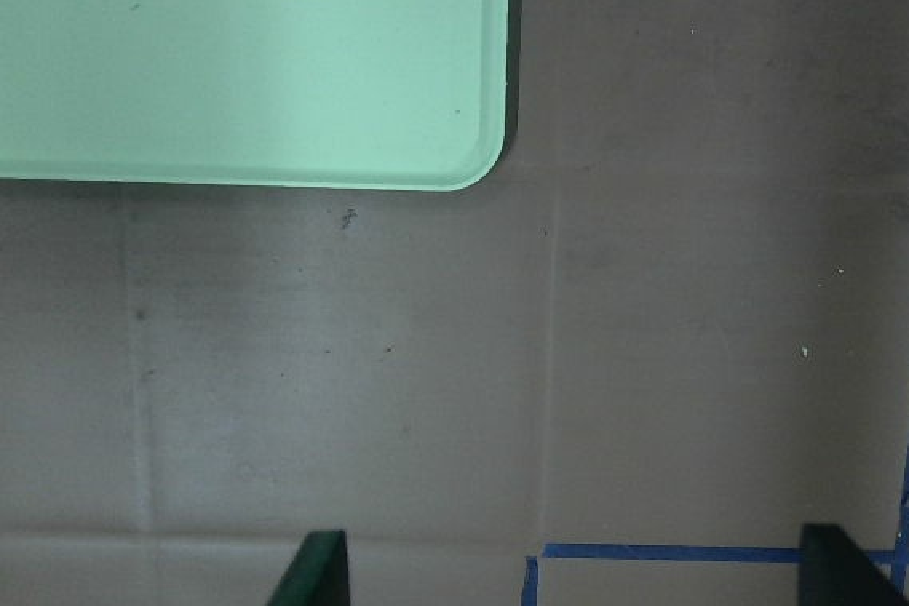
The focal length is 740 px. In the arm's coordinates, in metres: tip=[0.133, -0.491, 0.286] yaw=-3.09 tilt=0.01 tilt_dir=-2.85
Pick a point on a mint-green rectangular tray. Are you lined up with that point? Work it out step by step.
Mint-green rectangular tray: pixel (197, 37)
Where the gripper would land: (533, 320)
Gap right in the image ≈ -0.186 m
Gap up in the image ≈ 0.167 m
Image right, in the arm's axes = (cos(yaw), sin(yaw)) = (cos(-3.09), sin(-3.09)) = (-0.999, -0.052)
Image up, in the arm's axes = (-sin(yaw), cos(yaw)) = (0.052, -0.999)
Move = gap right * image right + gap up * image up = -0.186 * (-0.999, -0.052) + 0.167 * (0.052, -0.999) = (0.194, -0.157) m
Goal = tip + move = (0.133, -0.491) + (0.194, -0.157) = (0.327, -0.648) m
Length of the move = sqrt(0.194^2 + (-0.157)^2) = 0.250 m
Lined up (within 0.02 m)? 0.250 >= 0.02, so no
